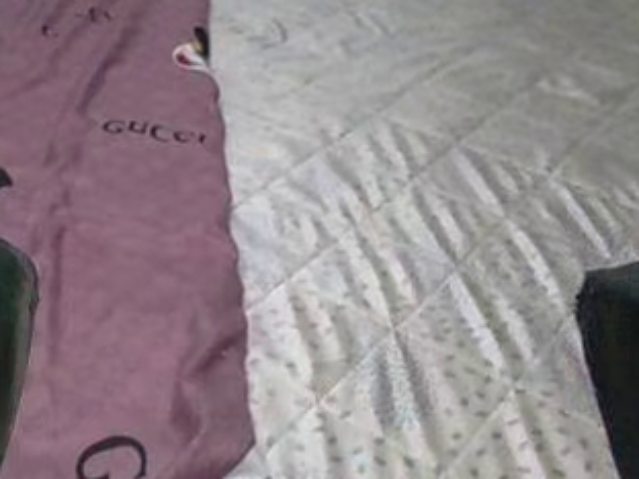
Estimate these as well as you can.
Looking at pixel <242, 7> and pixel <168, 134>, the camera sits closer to pixel <168, 134>.
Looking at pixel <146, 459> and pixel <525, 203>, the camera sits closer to pixel <146, 459>.
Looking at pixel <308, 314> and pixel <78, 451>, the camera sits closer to pixel <78, 451>.
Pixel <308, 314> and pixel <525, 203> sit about 26cm from each other.
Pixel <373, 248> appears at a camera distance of 72cm.
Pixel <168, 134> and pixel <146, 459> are 38cm apart.
